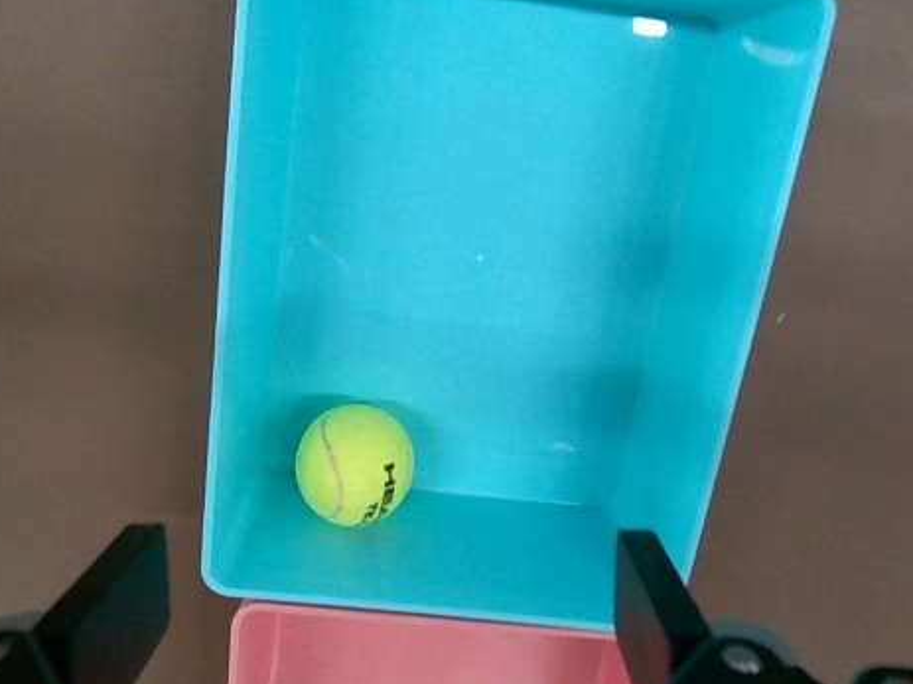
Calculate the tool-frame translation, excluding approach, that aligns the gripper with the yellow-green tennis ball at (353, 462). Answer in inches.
Left 1.4 inches, then down 2.7 inches
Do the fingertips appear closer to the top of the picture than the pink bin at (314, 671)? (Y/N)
Y
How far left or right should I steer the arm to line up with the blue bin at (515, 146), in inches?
Right 2.0 inches
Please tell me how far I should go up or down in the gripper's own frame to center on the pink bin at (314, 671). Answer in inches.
Down 9.6 inches
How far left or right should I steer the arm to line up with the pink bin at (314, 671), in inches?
Left 3.0 inches
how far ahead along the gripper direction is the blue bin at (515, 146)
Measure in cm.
Roughly 26.8 centimetres
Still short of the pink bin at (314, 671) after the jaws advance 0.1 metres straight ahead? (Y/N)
Y
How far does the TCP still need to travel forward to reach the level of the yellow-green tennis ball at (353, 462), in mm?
Roughly 231 millimetres
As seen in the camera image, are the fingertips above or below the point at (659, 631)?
Above
